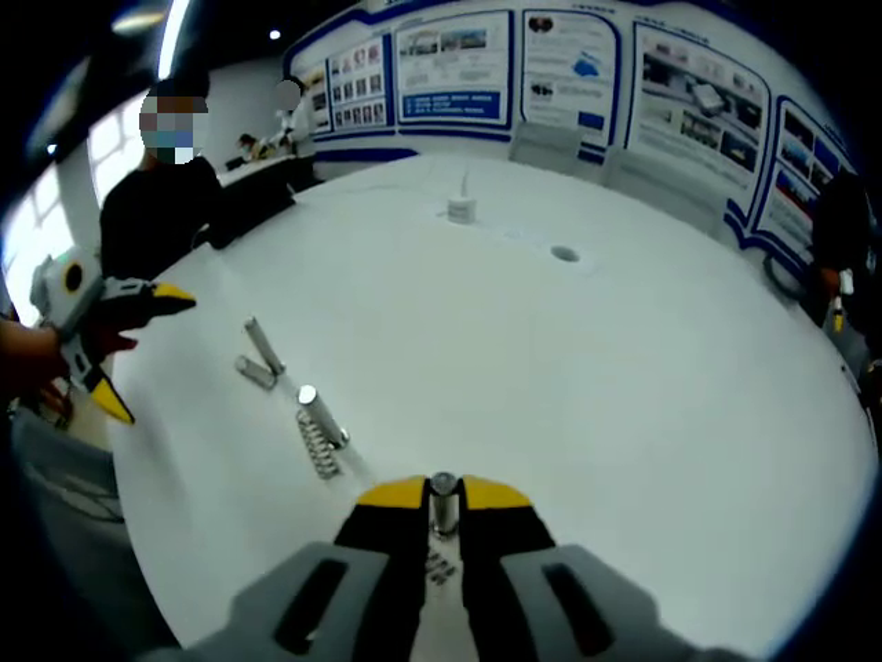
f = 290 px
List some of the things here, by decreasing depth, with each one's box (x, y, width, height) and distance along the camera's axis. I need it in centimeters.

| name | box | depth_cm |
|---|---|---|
| gray chair | [509, 121, 73, 54] | 141.8 |
| white glue bottle | [448, 170, 27, 55] | 39.9 |
| metal spring | [296, 410, 46, 70] | 17.6 |
| metal spring | [426, 549, 30, 37] | 12.5 |

